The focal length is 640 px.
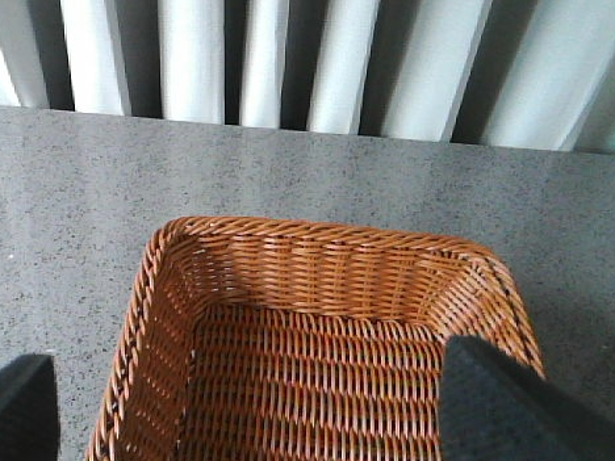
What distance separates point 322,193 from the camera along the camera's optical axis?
0.587 m

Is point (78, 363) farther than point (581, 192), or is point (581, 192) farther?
point (581, 192)

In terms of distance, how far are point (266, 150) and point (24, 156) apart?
0.225 metres

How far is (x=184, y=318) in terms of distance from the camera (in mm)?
438

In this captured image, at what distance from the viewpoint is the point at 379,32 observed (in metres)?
0.611

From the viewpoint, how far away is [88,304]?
46.3 centimetres

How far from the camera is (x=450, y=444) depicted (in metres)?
0.108

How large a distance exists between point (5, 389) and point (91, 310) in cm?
39.1

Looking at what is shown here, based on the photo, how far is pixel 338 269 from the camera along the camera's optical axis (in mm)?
457

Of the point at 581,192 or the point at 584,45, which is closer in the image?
the point at 584,45

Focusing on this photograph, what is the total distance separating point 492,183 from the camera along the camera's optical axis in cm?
63.0

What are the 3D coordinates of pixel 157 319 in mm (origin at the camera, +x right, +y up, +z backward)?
(-94, -56, -397)

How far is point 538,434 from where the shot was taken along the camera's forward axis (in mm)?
82

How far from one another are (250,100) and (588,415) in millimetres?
583

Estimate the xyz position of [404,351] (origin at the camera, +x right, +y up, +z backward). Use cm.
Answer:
(6.6, -8.3, -44.9)

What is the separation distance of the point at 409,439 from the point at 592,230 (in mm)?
299

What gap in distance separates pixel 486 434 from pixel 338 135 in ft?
1.890

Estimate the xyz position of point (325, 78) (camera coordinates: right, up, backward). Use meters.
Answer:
(0.017, 0.148, -0.628)

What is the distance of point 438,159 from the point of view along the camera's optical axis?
0.646 meters

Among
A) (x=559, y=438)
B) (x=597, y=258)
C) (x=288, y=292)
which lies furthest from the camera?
(x=597, y=258)

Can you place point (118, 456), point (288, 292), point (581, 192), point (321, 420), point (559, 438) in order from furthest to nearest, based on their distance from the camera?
point (581, 192), point (288, 292), point (321, 420), point (118, 456), point (559, 438)

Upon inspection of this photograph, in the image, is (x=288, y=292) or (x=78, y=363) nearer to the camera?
(x=78, y=363)

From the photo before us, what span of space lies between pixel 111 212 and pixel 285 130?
206 millimetres
